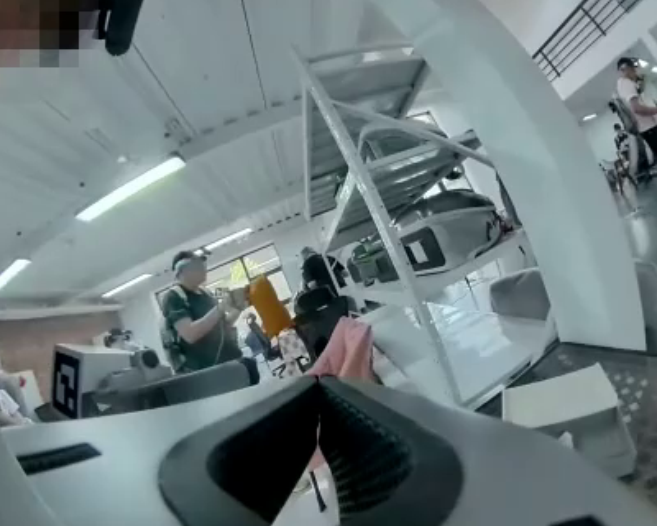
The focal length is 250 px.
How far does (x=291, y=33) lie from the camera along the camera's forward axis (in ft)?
4.326

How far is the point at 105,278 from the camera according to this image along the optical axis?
3.371 m

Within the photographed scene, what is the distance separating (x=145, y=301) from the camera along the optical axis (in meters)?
3.852

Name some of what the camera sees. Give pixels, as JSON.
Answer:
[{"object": "box", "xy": [560, 403]}]

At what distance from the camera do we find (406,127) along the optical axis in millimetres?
734

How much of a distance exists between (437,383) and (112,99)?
247.4cm

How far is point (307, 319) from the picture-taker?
1.903 meters

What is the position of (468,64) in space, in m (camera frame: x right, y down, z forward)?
(0.438, -0.602, 0.569)

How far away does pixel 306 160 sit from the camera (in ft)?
4.348

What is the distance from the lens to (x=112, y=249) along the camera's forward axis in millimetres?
2896

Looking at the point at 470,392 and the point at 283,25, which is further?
the point at 283,25

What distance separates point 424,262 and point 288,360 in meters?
1.902

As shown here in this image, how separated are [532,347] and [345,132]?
1.017 metres

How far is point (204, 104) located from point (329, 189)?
1.243 meters

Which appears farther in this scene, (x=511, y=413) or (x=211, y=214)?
(x=211, y=214)

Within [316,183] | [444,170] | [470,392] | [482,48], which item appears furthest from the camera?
[316,183]

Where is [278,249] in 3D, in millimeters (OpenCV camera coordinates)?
(-900, -246, 4375)

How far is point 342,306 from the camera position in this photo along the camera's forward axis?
1.947m
